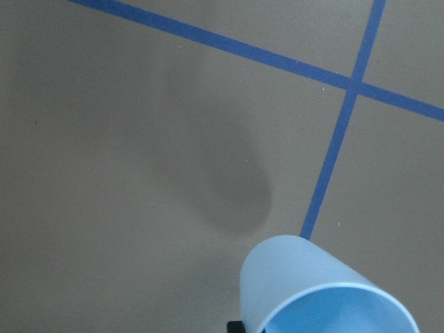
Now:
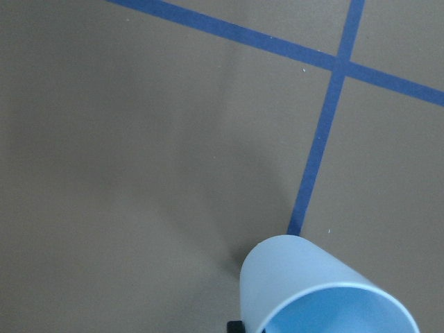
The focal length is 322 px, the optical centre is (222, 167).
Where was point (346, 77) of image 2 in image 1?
[358, 95]
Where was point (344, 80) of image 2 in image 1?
[356, 98]
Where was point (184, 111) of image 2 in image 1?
[222, 122]
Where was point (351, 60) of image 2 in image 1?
[363, 80]
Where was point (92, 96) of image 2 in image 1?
[148, 108]
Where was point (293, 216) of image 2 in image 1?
[309, 211]
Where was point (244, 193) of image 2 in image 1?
[269, 190]
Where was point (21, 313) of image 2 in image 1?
[84, 284]
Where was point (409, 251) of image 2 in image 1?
[406, 243]
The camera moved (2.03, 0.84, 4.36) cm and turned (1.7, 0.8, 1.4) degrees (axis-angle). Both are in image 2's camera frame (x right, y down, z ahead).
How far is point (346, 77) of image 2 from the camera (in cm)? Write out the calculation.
Same point in image 1: (358, 95)
Lens distortion: small
With the camera's turn undone = (358, 95) rotated by (-1.7, -0.8, -1.4) degrees = (350, 102)
Shift in y = 102 - 77 = 25 px
Pixels from centre = 102 - 167 = -65 px
Depth = (focal length * move down - pixels from centre * move ahead) / shift = (322 * 0.84 - (-65) * 4.36) / 25 = (270.48 - (-283.4)) / 25 = 553.88 / 25 = 22.2 cm
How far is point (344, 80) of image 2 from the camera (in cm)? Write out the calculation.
Same point in image 1: (356, 98)
Lens distortion: small
With the camera's turn undone = (356, 98) rotated by (-1.7, -0.8, -1.4) degrees = (348, 105)
Shift in y = 105 - 80 = 25 px
Pixels from centre = 105 - 167 = -62 px
Depth = (focal length * move down - pixels from centre * move ahead) / shift = (322 * 0.84 - (-62) * 4.36) / 25 = (270.48 - (-270.32)) / 25 = 540.8 / 25 = 21.6 cm
